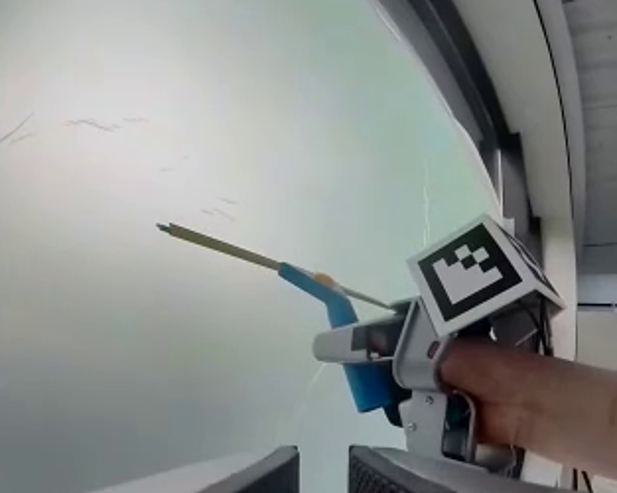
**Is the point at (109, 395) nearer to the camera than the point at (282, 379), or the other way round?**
The point at (109, 395).

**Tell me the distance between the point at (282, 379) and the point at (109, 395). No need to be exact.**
~18 cm.

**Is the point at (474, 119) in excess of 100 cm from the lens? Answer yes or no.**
Yes.

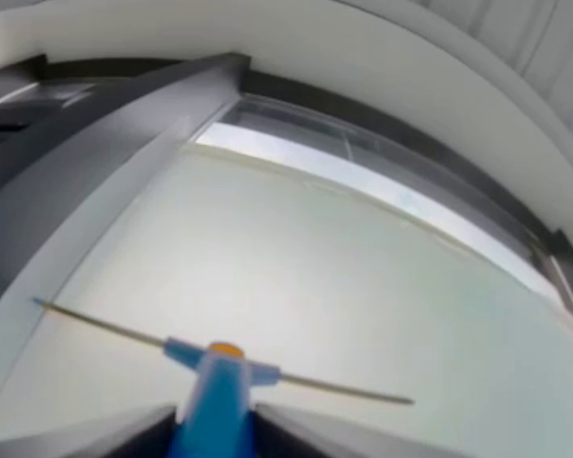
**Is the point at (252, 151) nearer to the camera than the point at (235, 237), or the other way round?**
The point at (235, 237).

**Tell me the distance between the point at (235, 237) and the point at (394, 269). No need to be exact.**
~23 cm.

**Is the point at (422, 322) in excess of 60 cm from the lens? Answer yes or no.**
No.

